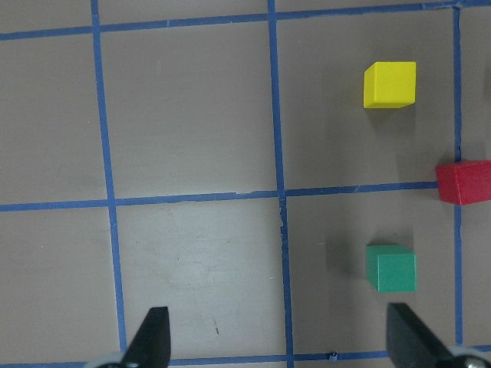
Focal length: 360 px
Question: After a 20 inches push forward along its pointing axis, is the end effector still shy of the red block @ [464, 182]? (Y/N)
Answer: N

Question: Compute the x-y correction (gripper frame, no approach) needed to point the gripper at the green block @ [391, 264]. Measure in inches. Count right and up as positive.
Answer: [+6.5, -2.9]

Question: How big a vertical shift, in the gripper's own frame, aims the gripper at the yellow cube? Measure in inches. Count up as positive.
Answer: +5.6

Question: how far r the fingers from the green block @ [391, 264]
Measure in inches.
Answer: 13.2

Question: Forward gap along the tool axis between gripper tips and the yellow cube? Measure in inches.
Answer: 11.5

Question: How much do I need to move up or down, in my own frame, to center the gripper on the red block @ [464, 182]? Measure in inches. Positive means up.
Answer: +1.2

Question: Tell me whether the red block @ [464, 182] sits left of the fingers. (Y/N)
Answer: N

